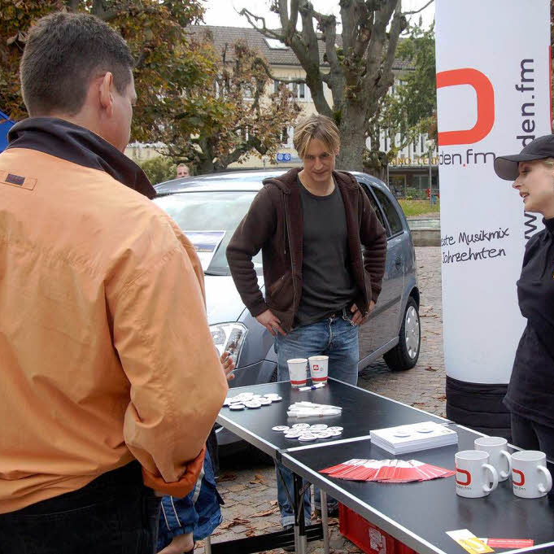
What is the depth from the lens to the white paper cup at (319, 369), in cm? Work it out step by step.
Edge pixels: (318, 355), (318, 383)
Real size parallel to the image plane ≈ 14.3 cm
Size in pixels = 383 − 355 = 28 px
Focal length ≈ 770 px
Depth = focal length × real size ÷ size in pixels = 770 × 14.3 ÷ 28 = 393.2 cm
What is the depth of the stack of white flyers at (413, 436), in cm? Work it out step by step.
Edge pixels: (374, 444), (455, 431)
Real size parallel to the image plane ≈ 30.9 cm
Size in pixels = √((455 − 374)² + (444 − 431)²) = 82 px
Depth = focal length × real size ÷ size in pixels = 770 × 30.9 ÷ 82 = 290.2 cm
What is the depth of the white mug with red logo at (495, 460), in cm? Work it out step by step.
Edge pixels: (477, 438), (507, 479)
Real size parallel to the image plane ≈ 16.1 cm
Size in pixels = √((507 − 477)² + (479 − 438)²) = 51 px
Depth = focal length × real size ÷ size in pixels = 770 × 16.1 ÷ 51 = 243.1 cm
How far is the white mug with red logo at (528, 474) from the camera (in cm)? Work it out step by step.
Edge pixels: (531, 450), (531, 499)
Real size parallel to the image plane ≈ 14.3 cm
Size in pixels = 499 − 450 = 49 px
Depth = focal length × real size ÷ size in pixels = 770 × 14.3 ÷ 49 = 224.7 cm
